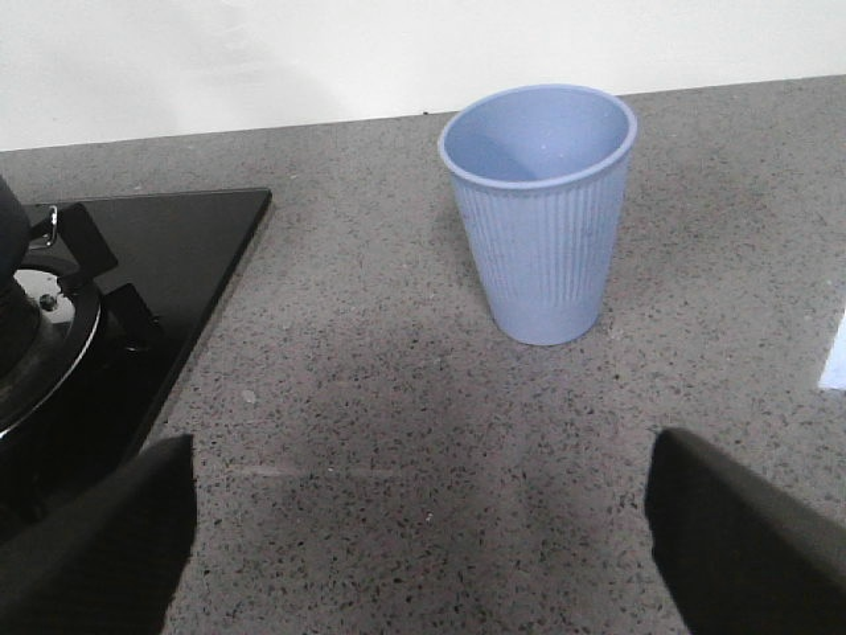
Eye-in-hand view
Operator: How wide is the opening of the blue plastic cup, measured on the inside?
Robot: approx. 7.6 cm
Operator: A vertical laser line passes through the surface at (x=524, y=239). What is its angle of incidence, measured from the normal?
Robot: approx. 84 deg
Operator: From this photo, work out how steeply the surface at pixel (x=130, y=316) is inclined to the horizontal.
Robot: approx. 1 deg
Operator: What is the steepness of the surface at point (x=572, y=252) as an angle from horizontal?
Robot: approx. 81 deg
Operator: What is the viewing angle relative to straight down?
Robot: approx. 46 deg
